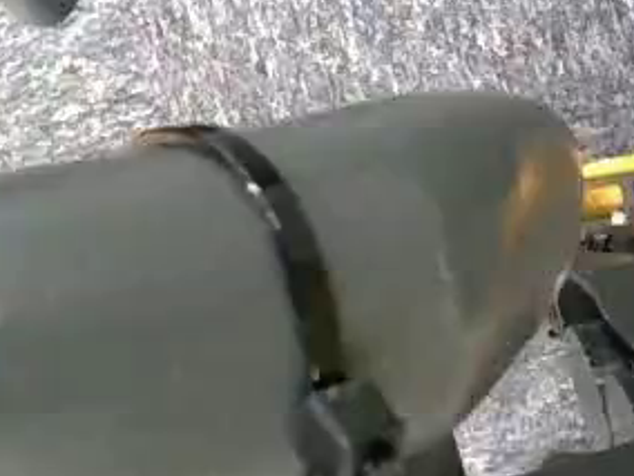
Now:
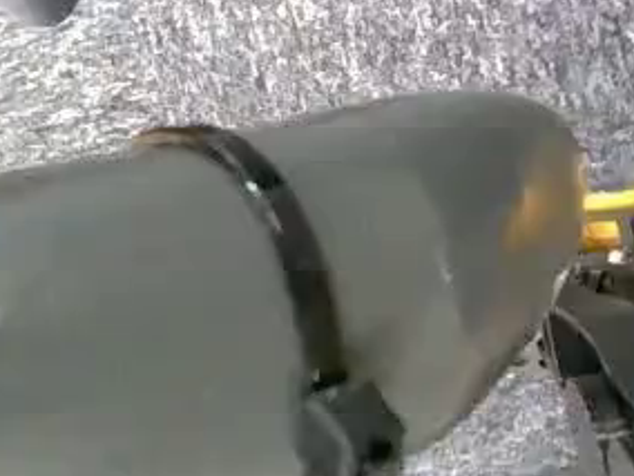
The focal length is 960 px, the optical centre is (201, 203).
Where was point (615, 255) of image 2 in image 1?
[618, 218]
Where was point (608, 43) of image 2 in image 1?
[603, 8]
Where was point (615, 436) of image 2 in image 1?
[612, 376]
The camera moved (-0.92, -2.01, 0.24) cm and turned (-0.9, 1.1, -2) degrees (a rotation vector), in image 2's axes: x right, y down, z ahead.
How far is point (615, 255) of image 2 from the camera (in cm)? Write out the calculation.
In image 1: (618, 218)
Lens distortion: small
Corrected for the turn = (618, 218) rotated by (0.9, -1.1, 2) degrees = (596, 217)
Disparity in y = 217 − 255 = -38 px
Pixels from centre = 217 − 203 = 14 px
Depth = (focal length × move down − pixels from centre × move ahead) ÷ disparity = (960 × (-2.01) − 14 × 0.24) ÷ (-38) = (-1929.6 − 3.36) ÷ (-38) = -1932.96 ÷ (-38) = 50.9 cm
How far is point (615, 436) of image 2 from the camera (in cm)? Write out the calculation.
In image 1: (612, 376)
Lens distortion: small
Corrected for the turn = (612, 376) rotated by (0.9, -1.1, 2) degrees = (583, 373)
Disparity in y = 373 − 436 = -63 px
Pixels from centre = 373 − 203 = 170 px
Depth = (focal length × move down − pixels from centre × move ahead) ÷ disparity = (960 × (-2.01) − 170 × 0.24) ÷ (-63) = (-1929.6 − 40.8) ÷ (-63) = -1970.4 ÷ (-63) = 31.3 cm
